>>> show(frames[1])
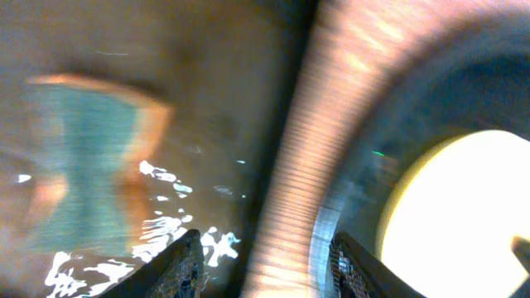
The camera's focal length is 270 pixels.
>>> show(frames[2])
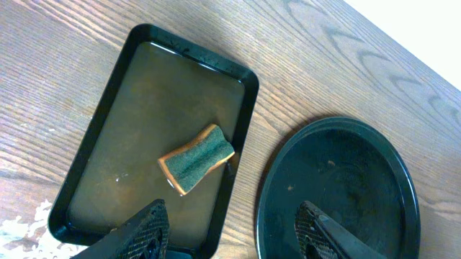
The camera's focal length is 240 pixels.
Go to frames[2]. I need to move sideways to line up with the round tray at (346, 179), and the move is 0.209 m to the right.
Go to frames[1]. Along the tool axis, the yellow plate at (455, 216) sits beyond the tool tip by 0.129 m.
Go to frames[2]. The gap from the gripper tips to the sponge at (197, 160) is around 0.222 m.
